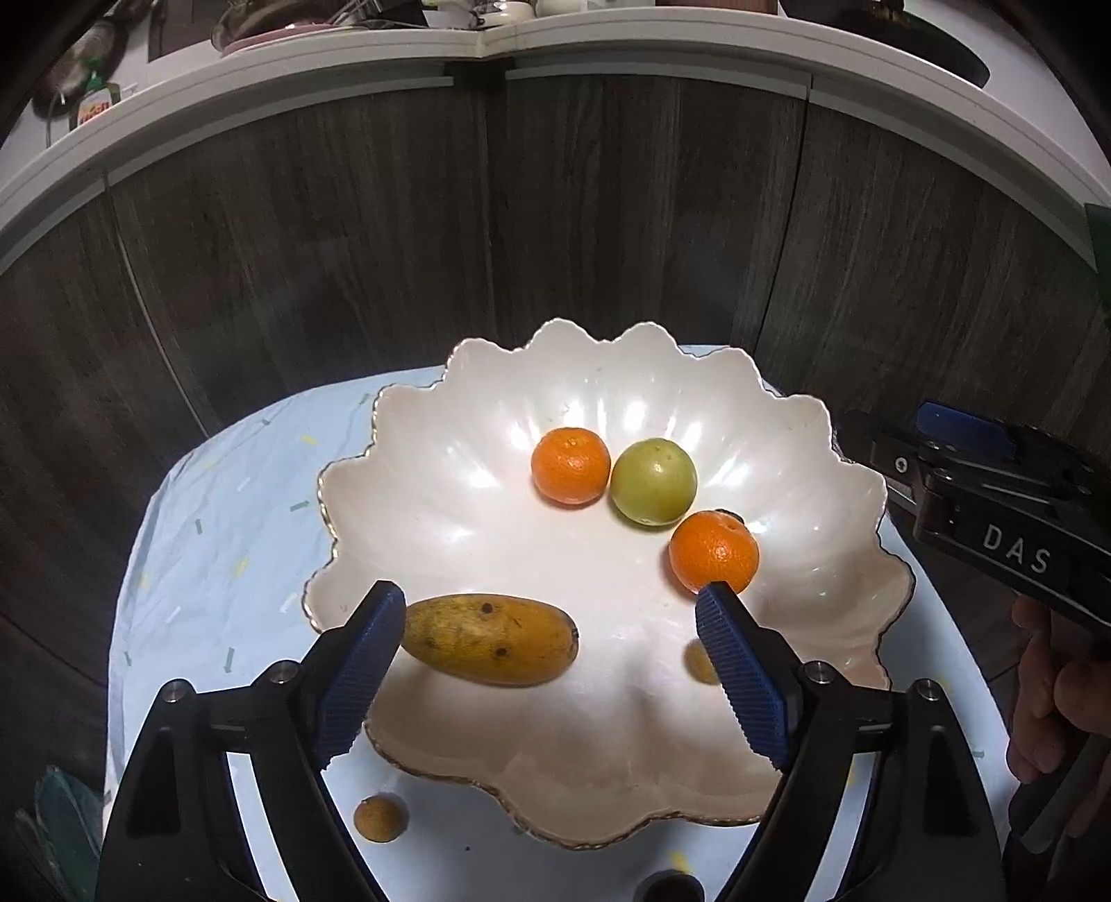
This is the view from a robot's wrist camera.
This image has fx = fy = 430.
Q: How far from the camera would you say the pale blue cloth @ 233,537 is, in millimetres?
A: 231 millimetres
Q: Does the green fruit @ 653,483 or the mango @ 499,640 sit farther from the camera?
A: the green fruit
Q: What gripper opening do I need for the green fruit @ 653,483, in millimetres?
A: 46 millimetres
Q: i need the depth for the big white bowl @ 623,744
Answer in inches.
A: 6.2 inches
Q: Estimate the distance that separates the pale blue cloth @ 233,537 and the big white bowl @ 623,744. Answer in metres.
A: 0.268 metres
